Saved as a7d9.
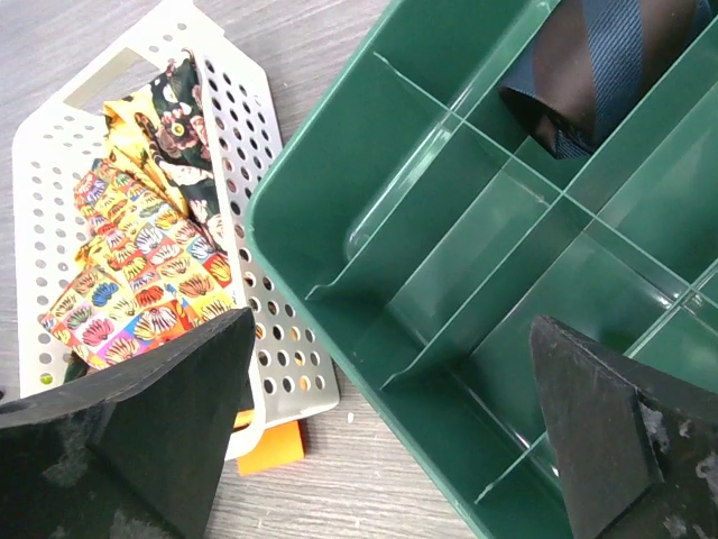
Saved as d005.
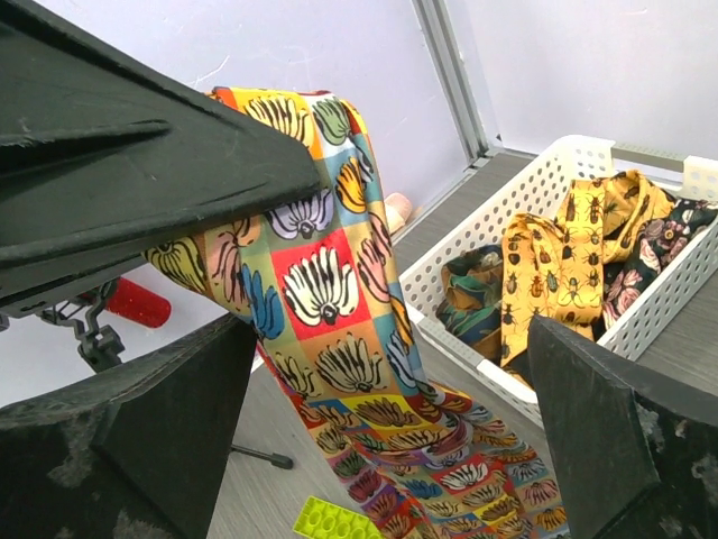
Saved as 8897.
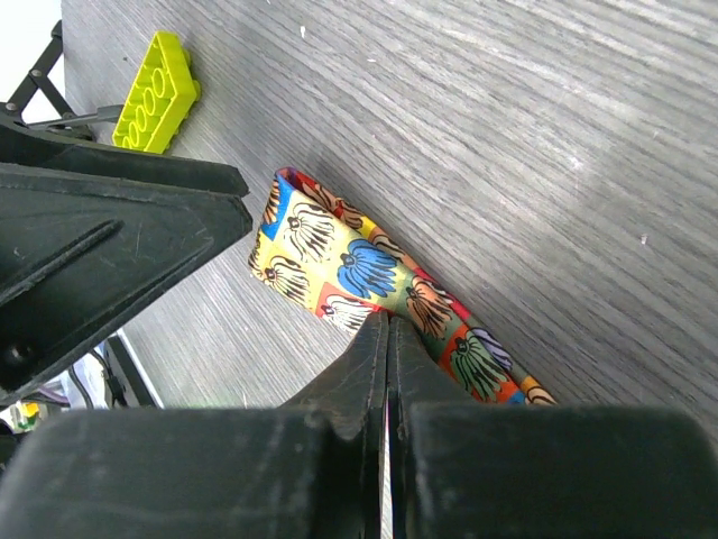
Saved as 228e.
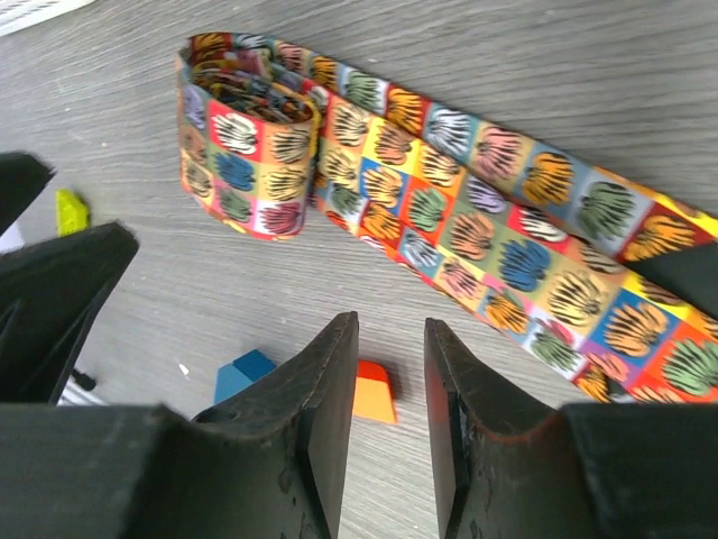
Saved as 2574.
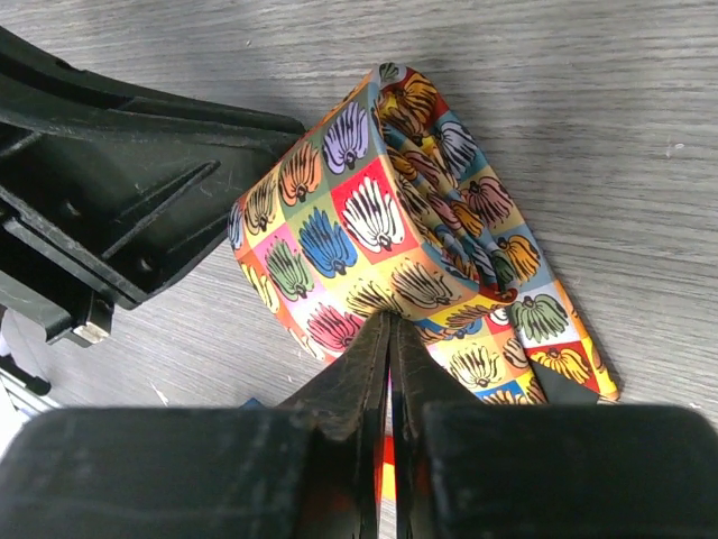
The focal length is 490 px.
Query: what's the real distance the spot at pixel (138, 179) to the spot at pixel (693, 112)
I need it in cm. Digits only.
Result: 16.6
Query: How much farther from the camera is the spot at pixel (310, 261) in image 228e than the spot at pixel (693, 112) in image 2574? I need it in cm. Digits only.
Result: 14.9
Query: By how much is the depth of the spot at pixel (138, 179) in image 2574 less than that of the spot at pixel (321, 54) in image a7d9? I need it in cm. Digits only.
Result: 20.1
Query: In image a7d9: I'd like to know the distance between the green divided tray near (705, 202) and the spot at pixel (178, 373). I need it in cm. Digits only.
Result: 24.3
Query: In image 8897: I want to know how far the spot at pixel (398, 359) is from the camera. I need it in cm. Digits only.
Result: 10.3
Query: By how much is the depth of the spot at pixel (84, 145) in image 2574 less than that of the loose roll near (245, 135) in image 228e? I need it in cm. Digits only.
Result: 4.0
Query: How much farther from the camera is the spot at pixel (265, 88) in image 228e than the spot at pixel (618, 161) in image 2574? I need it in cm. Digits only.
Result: 9.6
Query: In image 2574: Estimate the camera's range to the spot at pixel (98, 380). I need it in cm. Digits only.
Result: 45.7
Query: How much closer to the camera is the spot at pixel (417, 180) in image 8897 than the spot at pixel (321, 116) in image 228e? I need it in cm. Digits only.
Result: 7.2
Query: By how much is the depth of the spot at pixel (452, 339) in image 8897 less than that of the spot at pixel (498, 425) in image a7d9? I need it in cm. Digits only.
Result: 12.6
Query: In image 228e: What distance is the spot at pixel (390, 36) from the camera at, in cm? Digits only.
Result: 18.9
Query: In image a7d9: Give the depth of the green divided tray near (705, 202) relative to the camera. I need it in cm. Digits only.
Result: 22.2
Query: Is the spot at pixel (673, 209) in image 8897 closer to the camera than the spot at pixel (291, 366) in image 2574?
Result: Yes.
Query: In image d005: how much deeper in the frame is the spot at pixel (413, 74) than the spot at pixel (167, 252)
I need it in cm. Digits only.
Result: 57.8
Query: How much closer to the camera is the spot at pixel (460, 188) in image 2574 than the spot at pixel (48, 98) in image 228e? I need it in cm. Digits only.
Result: 27.0
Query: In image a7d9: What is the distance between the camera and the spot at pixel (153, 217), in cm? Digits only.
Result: 32.8
